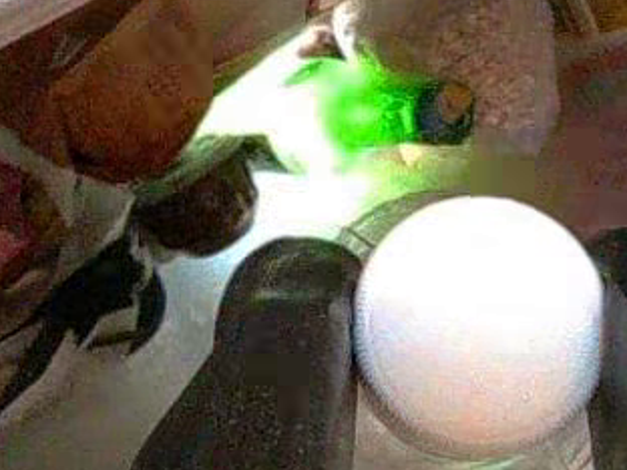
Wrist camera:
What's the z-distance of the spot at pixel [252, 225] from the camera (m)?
0.433 m.

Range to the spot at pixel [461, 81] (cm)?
36.4 cm.

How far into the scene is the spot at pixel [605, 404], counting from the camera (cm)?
8.5 cm.

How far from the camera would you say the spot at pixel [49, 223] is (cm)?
36.5 cm.

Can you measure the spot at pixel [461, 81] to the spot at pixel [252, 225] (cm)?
13.6 cm.

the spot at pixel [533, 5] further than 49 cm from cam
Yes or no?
No.

